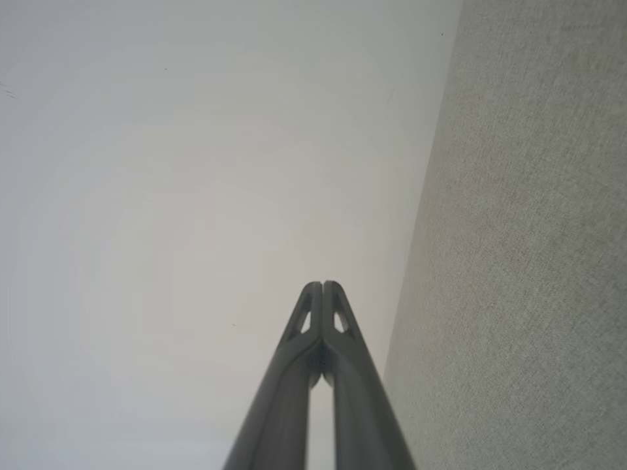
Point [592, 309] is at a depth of 13.9 centimetres.
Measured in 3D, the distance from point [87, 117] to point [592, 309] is 60.6 centimetres.
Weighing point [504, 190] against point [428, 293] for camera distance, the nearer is point [504, 190].
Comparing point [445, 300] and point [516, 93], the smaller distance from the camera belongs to point [516, 93].
